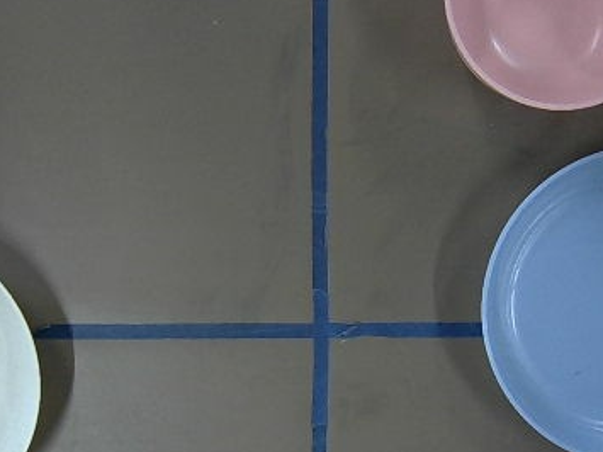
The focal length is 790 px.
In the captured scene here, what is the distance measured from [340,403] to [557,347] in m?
0.146

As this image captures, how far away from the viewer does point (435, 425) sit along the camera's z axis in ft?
1.679

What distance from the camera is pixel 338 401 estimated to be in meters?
0.511

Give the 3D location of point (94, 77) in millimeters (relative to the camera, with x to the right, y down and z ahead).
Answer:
(-132, -94, 510)

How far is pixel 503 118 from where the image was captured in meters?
0.514

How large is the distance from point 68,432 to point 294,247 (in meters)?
0.191

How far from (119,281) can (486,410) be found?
25.4 centimetres

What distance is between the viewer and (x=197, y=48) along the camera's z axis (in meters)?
0.511

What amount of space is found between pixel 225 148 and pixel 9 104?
0.140 meters

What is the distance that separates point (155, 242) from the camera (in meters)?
0.510

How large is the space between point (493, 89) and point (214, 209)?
0.186 metres

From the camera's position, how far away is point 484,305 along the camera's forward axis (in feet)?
1.623

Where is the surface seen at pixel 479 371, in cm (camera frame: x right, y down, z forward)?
(11.7, 9.5, 51.2)

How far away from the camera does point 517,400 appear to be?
494mm

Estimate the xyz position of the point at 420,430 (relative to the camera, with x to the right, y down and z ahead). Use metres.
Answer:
(0.078, 0.134, 0.512)

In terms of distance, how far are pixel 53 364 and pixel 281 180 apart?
19.0 centimetres

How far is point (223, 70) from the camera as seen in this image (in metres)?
0.512

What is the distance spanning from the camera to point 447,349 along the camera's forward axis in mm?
512
